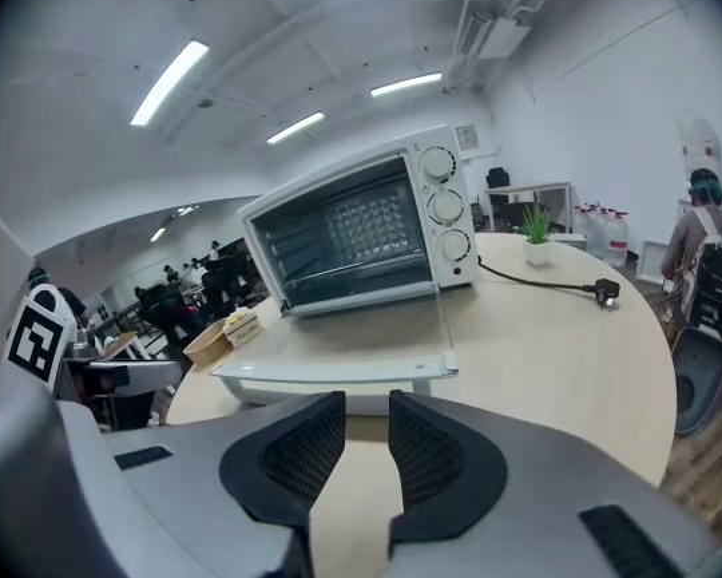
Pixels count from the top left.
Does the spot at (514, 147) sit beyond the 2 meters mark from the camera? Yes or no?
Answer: Yes.
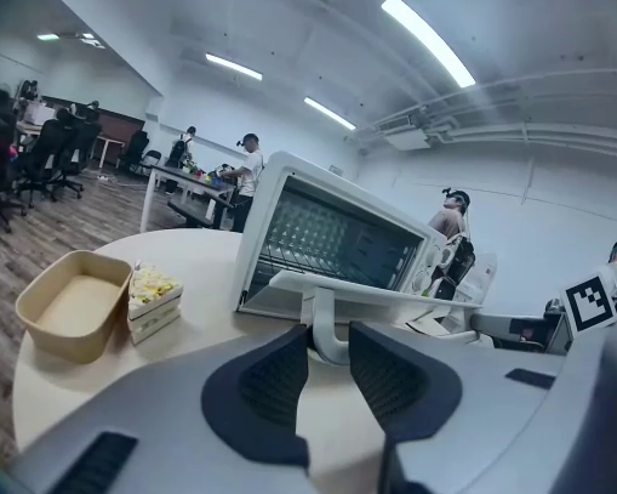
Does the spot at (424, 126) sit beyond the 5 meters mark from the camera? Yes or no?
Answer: No.
